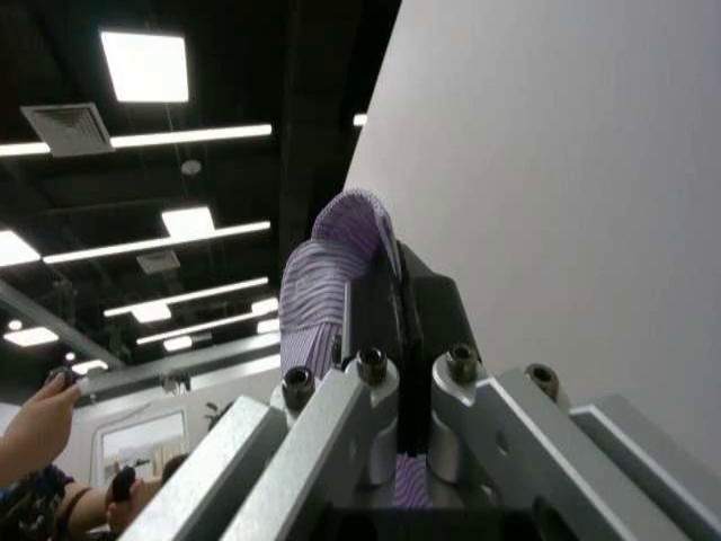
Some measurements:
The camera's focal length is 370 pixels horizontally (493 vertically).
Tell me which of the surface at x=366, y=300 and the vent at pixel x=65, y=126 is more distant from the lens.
vent at pixel x=65, y=126
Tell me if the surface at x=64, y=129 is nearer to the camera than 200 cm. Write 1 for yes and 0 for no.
0
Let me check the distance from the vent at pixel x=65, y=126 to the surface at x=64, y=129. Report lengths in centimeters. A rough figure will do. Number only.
2
